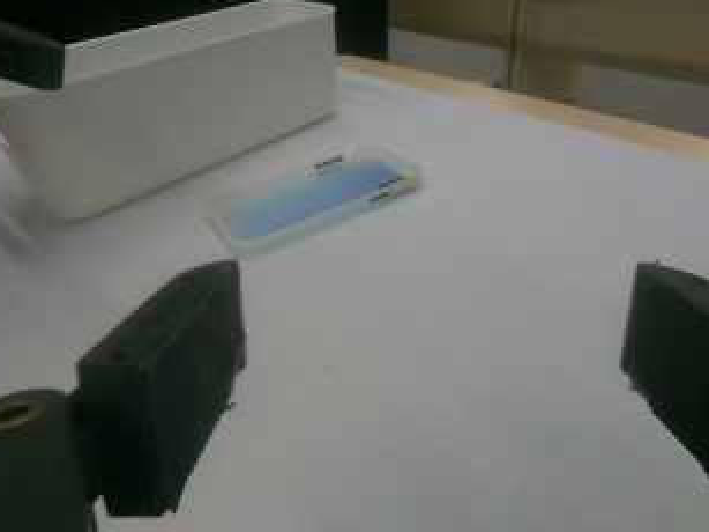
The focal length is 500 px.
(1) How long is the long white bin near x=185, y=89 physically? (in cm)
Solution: 25.9 centimeters
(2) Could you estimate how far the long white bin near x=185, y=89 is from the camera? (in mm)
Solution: 365 millimeters
